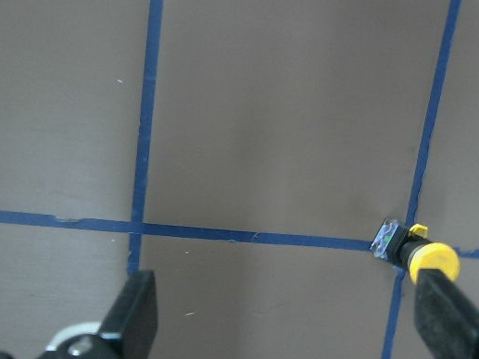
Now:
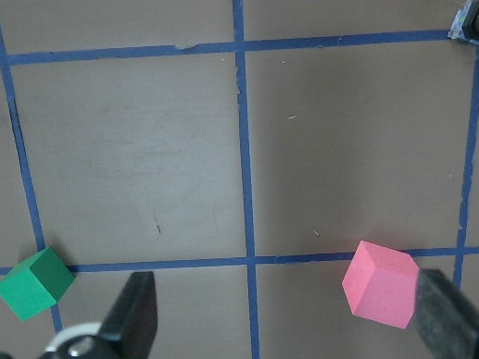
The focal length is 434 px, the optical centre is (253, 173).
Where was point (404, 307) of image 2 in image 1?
out of view
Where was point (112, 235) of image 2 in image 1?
out of view
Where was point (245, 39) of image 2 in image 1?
[145, 221]
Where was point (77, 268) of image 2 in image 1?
out of view
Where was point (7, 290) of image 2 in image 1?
out of view
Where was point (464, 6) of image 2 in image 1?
[390, 223]
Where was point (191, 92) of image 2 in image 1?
[67, 273]
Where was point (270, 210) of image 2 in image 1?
out of view
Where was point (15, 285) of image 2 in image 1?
out of view
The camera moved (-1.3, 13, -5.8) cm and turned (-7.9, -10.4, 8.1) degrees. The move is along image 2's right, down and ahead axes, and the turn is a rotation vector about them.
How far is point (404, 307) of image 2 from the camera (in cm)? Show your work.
Match in image 1: out of view, so can't triangulate
Depth by eye ~ 44.9 cm
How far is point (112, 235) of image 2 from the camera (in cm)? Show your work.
Match in image 1: out of view, so can't triangulate
Depth by eye ~ 49.4 cm
